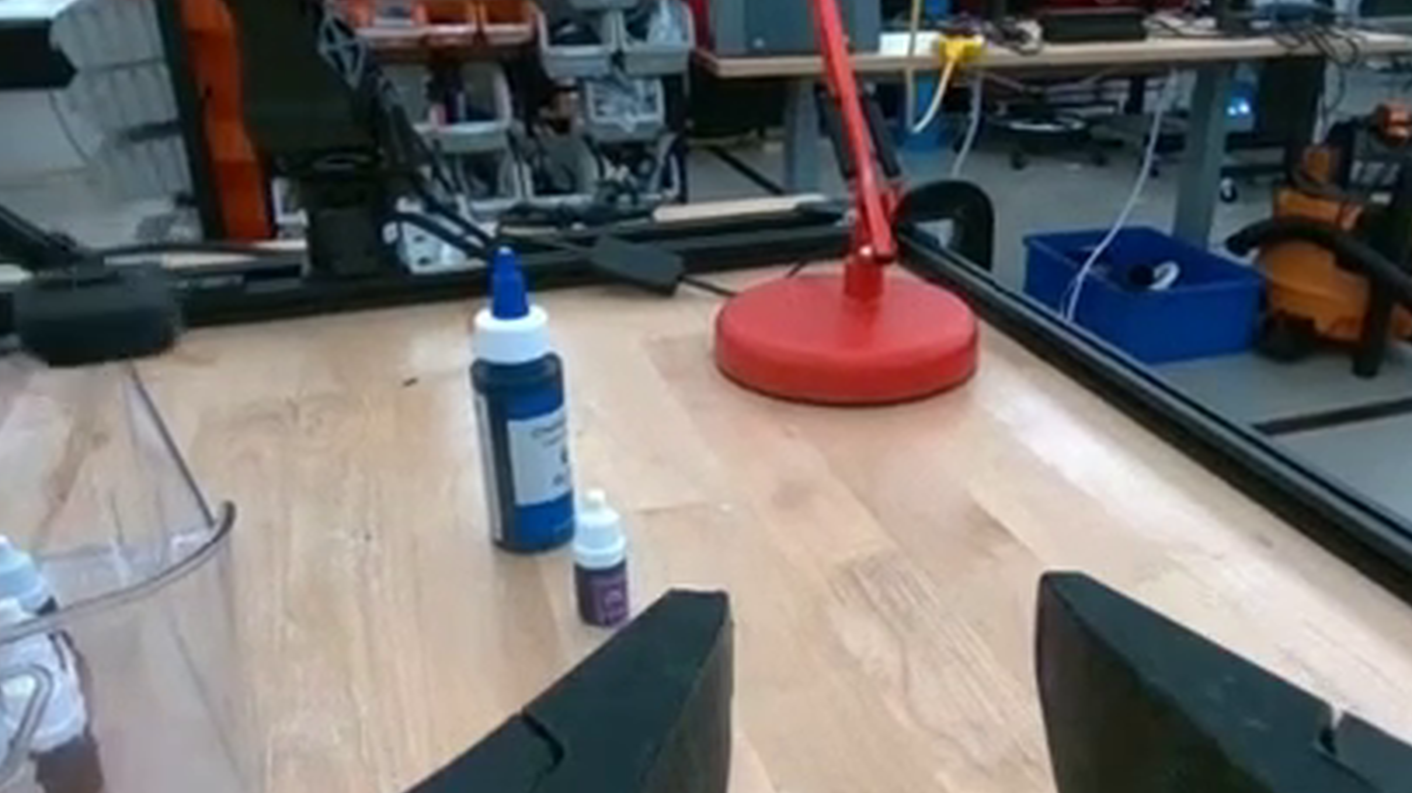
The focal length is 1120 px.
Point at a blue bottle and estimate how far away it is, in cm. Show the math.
Pixel: (512, 359)
Edge pixels: (506, 248), (533, 550)
Size in pixels = √((533 − 506)² + (550 − 248)²) = 303 px
Actual size ≈ 12.1 cm
Depth = focal length × actual size / size in pixels = 1120 × 12.1 / 303 = 44.7 cm
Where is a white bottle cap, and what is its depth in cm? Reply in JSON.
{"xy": [599, 533], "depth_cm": 40.4}
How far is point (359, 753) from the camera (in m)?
0.356
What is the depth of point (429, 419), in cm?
57.5
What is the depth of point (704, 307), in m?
0.720
